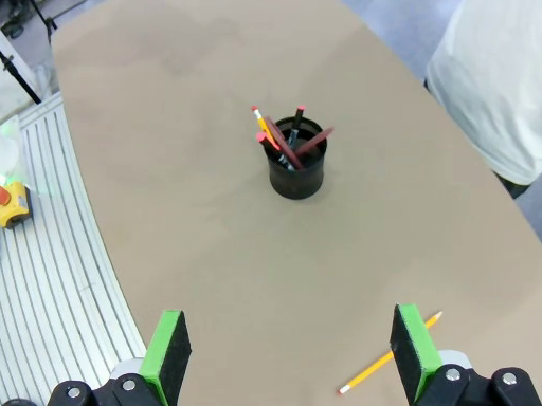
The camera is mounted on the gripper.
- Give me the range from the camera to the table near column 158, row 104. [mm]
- 657 millimetres
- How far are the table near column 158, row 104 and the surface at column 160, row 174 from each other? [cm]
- 14.4 centimetres
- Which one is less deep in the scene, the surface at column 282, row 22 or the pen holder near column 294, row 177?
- The pen holder near column 294, row 177
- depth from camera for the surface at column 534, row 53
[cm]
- 46.0 centimetres
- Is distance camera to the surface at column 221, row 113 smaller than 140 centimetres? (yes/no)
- Yes
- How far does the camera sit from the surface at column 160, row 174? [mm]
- 604 millimetres
